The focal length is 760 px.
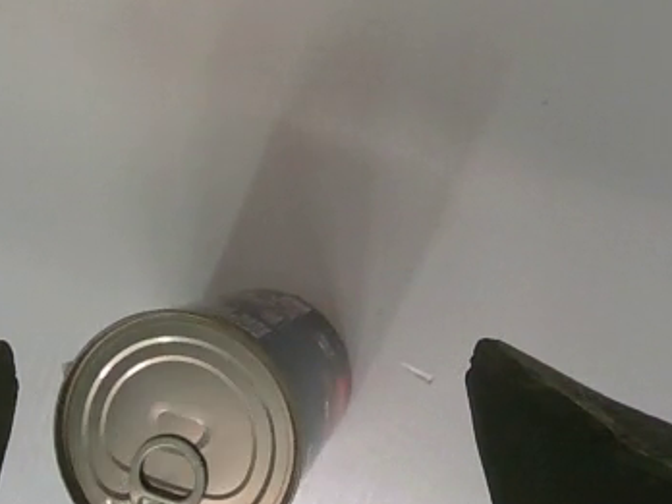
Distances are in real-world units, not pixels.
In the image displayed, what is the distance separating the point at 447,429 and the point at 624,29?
6.49 inches

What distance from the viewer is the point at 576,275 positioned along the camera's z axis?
11.64 inches

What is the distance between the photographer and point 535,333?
0.977 ft

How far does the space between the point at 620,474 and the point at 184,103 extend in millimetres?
263

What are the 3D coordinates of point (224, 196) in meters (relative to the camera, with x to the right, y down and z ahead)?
(-0.047, -0.024, 0.316)

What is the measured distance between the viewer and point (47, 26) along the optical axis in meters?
0.327

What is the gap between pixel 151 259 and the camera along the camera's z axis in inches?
12.64

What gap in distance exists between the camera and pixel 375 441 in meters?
0.308

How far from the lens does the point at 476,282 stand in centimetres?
30.1

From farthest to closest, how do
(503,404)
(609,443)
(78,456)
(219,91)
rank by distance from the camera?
1. (219,91)
2. (78,456)
3. (503,404)
4. (609,443)

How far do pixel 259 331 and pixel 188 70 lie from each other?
0.473 feet

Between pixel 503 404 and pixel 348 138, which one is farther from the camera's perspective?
pixel 348 138

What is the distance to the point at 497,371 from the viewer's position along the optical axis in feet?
0.442

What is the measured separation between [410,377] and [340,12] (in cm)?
14.9

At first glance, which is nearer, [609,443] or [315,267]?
[609,443]

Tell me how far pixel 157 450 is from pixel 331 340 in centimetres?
10.1

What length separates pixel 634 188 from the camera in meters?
0.293

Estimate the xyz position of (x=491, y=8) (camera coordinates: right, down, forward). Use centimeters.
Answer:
(5.9, -9.3, 29.9)

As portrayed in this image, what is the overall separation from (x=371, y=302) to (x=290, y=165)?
0.213 feet

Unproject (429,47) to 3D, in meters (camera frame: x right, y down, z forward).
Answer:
(0.036, -0.080, 0.303)

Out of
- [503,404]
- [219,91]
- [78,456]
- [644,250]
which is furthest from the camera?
[219,91]

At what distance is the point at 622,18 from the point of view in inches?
11.52

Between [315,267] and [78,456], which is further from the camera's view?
[315,267]
